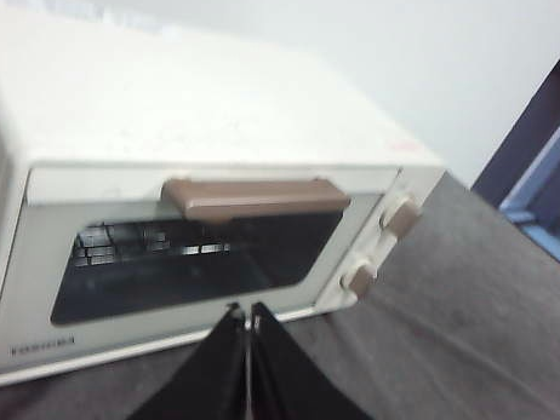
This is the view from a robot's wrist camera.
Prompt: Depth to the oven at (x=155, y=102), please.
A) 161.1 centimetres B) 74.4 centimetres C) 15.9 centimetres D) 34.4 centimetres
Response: D)

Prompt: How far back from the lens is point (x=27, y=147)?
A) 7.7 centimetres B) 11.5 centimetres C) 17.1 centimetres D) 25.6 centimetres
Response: D)

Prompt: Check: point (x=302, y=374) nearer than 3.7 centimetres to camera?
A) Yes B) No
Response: B)

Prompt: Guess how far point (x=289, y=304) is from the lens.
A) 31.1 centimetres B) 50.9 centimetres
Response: B)

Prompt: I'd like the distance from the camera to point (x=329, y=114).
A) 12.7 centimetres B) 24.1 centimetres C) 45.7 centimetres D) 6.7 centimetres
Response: C)

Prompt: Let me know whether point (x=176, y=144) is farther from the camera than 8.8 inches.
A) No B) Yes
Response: B)

